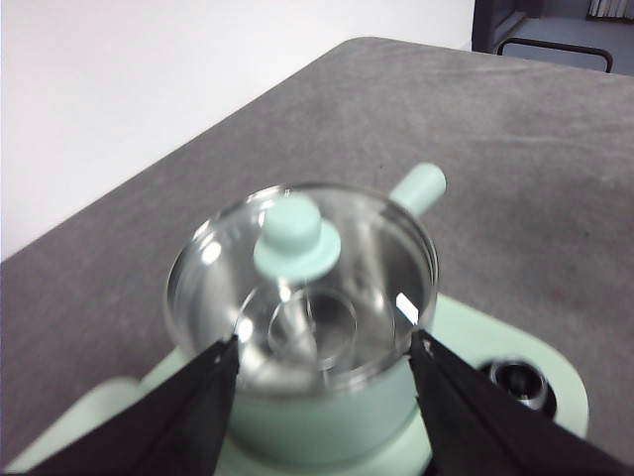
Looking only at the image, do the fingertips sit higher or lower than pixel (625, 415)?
higher

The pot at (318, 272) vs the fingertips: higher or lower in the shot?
higher

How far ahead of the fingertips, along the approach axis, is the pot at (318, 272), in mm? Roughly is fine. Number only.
114

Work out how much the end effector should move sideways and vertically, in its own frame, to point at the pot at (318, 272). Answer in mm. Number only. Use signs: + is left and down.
+4, +30

